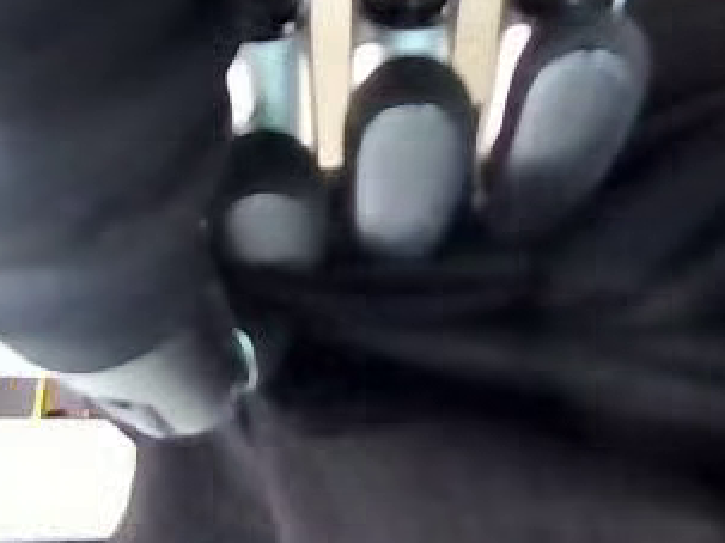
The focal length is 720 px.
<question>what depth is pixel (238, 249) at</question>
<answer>3.9 in</answer>
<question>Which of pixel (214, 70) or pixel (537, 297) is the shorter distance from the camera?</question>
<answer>pixel (214, 70)</answer>
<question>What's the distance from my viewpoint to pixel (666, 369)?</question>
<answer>4.1 in</answer>
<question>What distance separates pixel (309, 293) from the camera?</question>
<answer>4.2 in</answer>
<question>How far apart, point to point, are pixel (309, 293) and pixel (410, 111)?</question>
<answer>1.3 in</answer>
